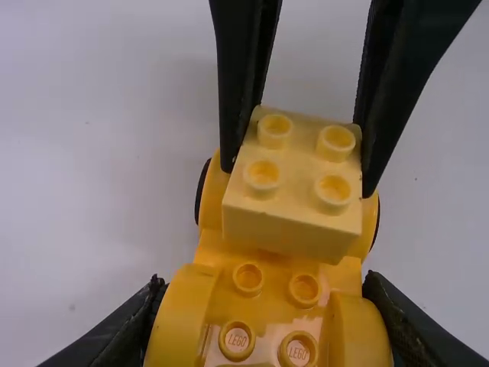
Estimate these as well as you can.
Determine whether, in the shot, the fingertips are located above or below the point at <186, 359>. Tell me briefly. The fingertips appear above the point at <186, 359> in the shot.
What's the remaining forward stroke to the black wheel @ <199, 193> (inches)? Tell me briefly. 0.9 inches ahead.
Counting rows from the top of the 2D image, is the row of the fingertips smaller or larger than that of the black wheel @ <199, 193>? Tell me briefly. The row number is larger for the fingertips.
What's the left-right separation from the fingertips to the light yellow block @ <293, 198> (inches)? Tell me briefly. Best guess: 0.4 inches right.
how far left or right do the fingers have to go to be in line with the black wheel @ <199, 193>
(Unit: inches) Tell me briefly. About 0.7 inches left.
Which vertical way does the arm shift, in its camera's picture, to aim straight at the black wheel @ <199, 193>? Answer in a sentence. Camera frame says up.
